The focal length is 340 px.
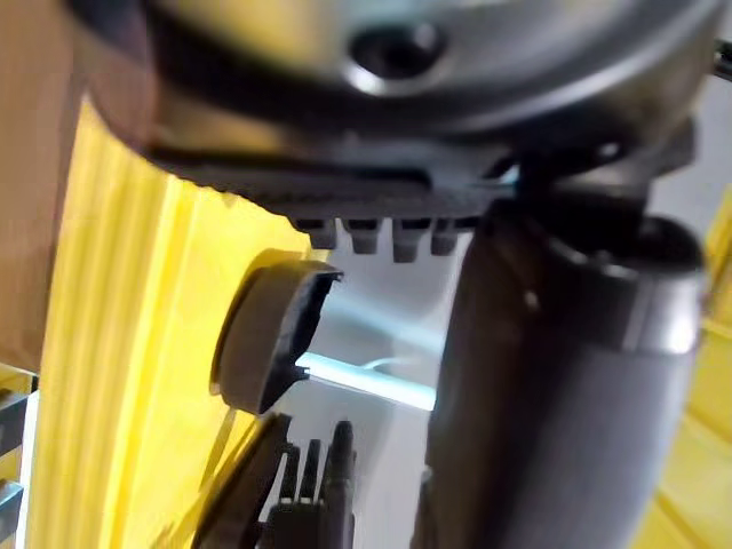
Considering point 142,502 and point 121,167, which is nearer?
point 121,167

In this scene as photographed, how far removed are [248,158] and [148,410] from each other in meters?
0.172

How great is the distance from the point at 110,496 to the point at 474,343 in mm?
221

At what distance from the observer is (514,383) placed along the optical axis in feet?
0.163

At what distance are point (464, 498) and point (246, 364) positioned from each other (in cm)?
22.1

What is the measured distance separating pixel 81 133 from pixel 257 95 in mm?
134

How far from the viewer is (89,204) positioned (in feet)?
0.438

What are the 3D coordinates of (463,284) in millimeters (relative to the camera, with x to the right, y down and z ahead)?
(15, -2, 60)

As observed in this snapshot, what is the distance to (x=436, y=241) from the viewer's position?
112 mm

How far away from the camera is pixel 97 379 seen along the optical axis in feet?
0.513

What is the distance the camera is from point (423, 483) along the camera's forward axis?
0.078m

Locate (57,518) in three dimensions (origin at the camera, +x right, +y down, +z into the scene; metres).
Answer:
(-0.183, 0.128, 0.189)

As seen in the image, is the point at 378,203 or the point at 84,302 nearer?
the point at 378,203

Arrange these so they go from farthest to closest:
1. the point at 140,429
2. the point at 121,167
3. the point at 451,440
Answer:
1. the point at 140,429
2. the point at 121,167
3. the point at 451,440

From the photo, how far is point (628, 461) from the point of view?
4.5cm

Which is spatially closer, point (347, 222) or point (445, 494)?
point (445, 494)

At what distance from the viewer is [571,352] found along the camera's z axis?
0.143 feet

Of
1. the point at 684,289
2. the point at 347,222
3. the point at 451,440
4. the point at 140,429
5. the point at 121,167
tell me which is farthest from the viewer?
the point at 140,429

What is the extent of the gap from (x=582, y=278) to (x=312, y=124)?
3.9cm

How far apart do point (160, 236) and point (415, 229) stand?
10.8 cm

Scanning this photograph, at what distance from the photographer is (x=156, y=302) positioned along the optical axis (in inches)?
5.98

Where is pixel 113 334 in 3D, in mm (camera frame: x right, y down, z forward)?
(-116, 18, 150)

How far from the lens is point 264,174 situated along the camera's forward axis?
5.4 cm
